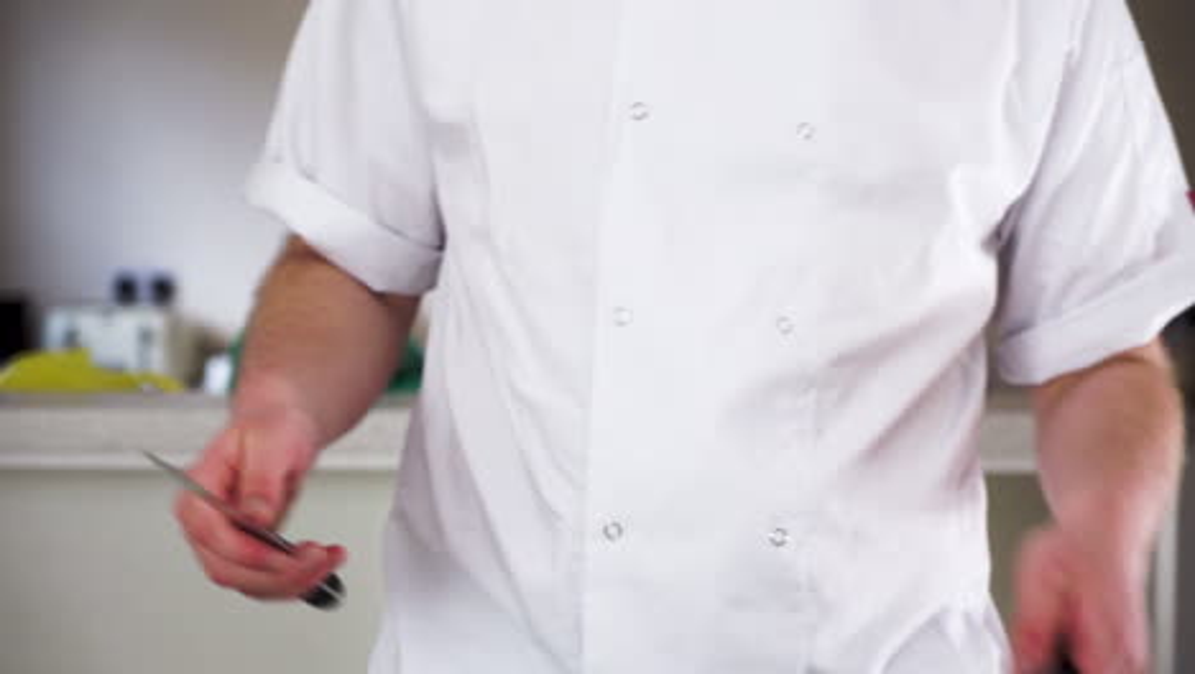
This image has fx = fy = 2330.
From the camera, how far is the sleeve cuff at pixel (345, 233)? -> 1.86 meters
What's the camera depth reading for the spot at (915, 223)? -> 1.71 meters
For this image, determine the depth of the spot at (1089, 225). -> 1.76 meters
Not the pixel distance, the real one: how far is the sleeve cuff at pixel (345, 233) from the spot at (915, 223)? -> 0.46 meters
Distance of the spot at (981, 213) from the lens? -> 1.73 meters
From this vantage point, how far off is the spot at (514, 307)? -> 1.73 meters
